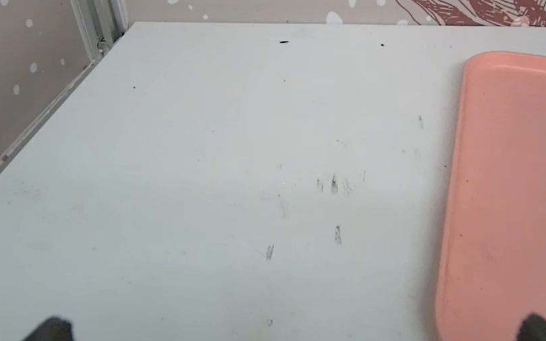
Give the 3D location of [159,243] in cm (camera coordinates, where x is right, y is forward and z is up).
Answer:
(-6.5, 27.8, -3.6)

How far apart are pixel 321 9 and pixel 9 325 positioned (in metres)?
0.38

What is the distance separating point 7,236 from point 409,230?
0.24 metres

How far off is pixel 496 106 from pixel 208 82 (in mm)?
234

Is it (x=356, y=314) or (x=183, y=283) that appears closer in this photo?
(x=356, y=314)

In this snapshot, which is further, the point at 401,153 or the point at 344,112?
the point at 344,112

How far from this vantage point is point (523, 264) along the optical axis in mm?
242

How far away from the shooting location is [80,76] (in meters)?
0.51

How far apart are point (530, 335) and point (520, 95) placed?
11.57 inches

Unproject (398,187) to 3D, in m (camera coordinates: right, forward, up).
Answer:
(0.080, 0.290, -0.008)

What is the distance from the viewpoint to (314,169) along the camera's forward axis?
308mm

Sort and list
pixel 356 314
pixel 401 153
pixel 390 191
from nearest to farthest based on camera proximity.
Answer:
pixel 356 314, pixel 390 191, pixel 401 153

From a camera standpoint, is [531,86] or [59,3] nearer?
[531,86]

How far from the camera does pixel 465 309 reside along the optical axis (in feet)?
0.75

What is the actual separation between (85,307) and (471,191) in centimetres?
22.5

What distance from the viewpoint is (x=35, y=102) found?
0.46m

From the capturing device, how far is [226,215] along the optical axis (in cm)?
28.8

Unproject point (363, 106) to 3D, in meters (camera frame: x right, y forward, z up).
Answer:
(0.072, 0.351, 0.049)

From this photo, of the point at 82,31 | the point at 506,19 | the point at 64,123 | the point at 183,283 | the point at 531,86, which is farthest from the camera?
the point at 82,31

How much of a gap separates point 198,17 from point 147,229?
0.30 metres

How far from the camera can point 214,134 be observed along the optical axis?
0.34 m

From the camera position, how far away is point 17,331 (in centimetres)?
24.9

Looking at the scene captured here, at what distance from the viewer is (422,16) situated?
0.47 m
